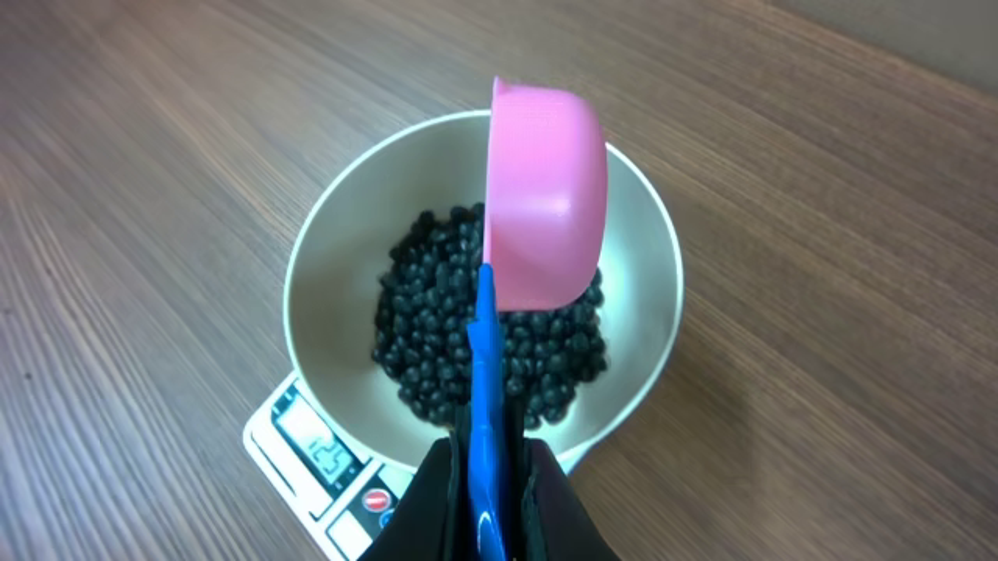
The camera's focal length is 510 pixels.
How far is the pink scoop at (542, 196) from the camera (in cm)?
14.6
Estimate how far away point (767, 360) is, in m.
0.278
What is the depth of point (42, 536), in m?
0.300
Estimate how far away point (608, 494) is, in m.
0.263
